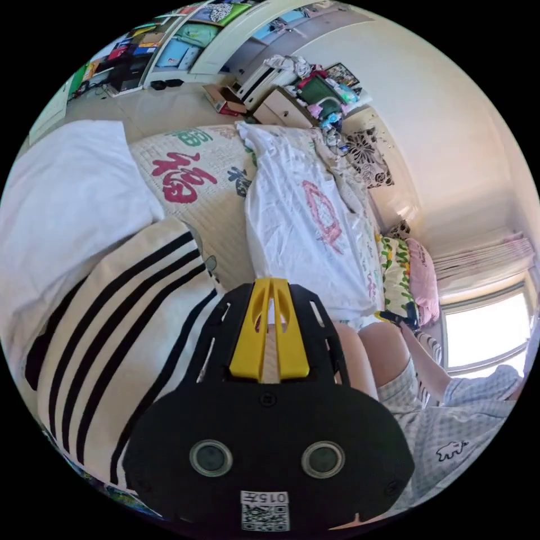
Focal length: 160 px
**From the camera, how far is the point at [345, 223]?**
62.2 centimetres.

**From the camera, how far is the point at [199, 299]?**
14.3 centimetres.

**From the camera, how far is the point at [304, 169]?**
49.3 centimetres.

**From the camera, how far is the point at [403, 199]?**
130.9 centimetres.

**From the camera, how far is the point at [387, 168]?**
103.7 centimetres.

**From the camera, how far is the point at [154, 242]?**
10.2 centimetres.

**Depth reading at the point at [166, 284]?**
11.1 centimetres.

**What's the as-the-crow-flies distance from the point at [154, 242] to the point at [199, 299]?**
6.7 centimetres.

